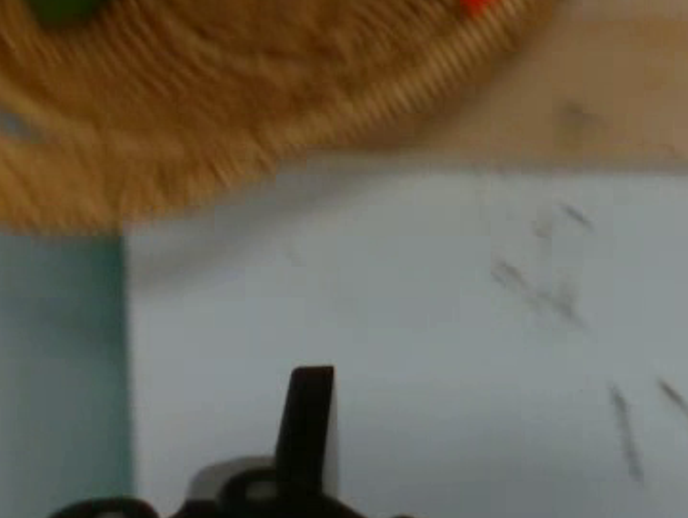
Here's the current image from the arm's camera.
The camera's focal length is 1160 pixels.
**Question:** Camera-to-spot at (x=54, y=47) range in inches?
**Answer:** 16.1 inches from the camera.

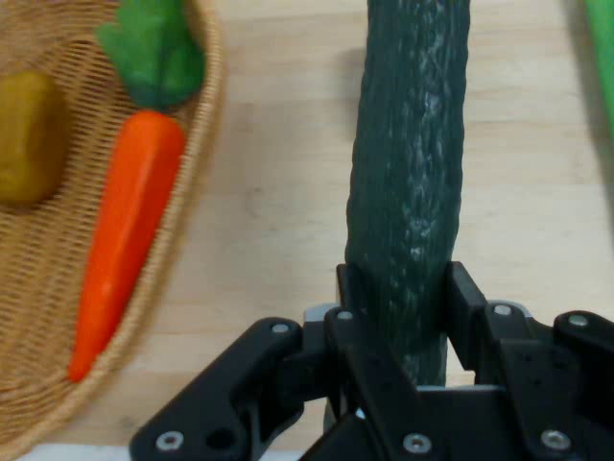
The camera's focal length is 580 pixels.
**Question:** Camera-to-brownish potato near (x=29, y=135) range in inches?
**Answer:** 14.9 inches from the camera.

